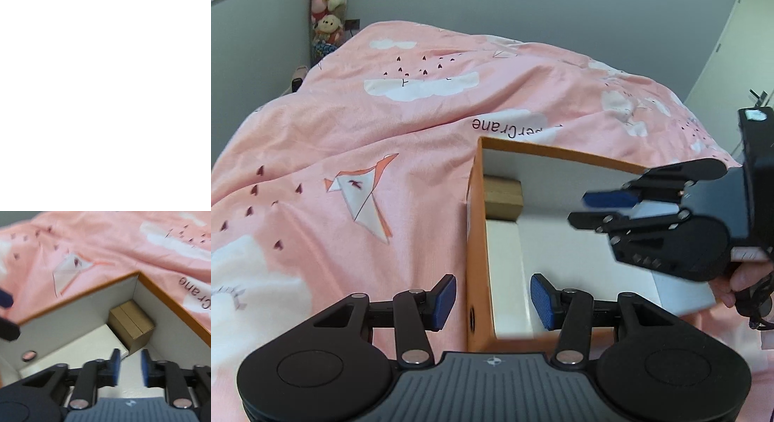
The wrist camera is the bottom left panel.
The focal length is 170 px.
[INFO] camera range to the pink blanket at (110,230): 39.8 cm
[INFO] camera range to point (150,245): 38.5 cm
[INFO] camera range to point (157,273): 34.8 cm
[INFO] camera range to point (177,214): 61.8 cm
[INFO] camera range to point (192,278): 33.5 cm
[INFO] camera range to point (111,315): 26.8 cm
